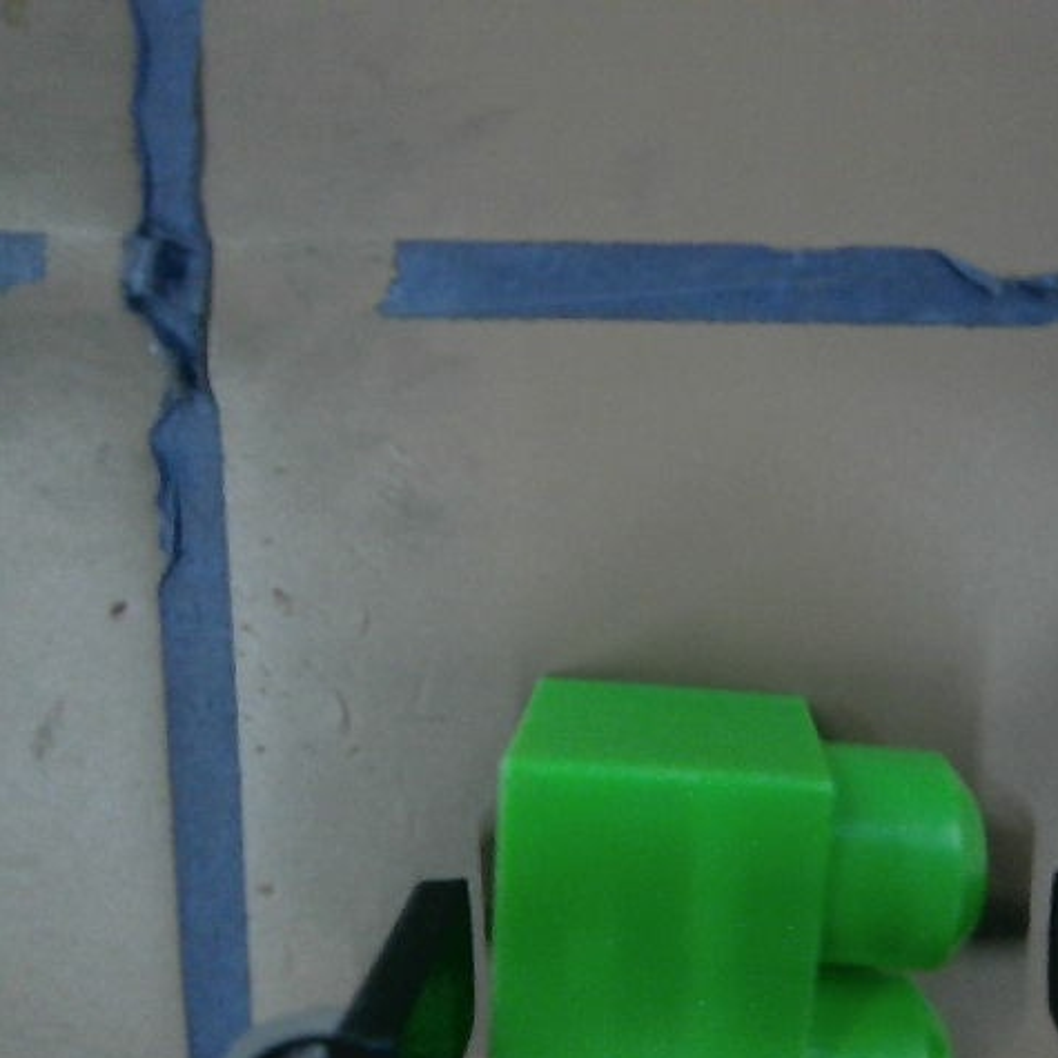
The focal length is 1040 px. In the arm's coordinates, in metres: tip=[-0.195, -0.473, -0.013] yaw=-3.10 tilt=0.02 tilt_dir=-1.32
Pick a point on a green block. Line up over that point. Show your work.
Green block: pixel (682, 829)
Spot straight below the gripper: (755, 907)
Offset right in the picture ≈ -0.011 m
Offset up in the picture ≈ 0.029 m
Picture right, in the arm's axes = (cos(yaw), sin(yaw)) = (cos(-3.10), sin(-3.10)) = (-0.999, -0.042)
Picture up, in the arm's axes = (-sin(yaw), cos(yaw)) = (0.042, -0.999)
Move = offset right × picture right + offset up × picture up = -0.011 × (-0.999, -0.042) + 0.029 × (0.042, -0.999) = (0.012, -0.029) m
Goal = tip + move = (-0.195, -0.473) + (0.012, -0.029) = (-0.183, -0.502) m
Length of the move = √(0.012² + (-0.029)²) = 0.031 m
Lined up to begin with (within 0.02 m)? 0.031 ≥ 0.02, so no
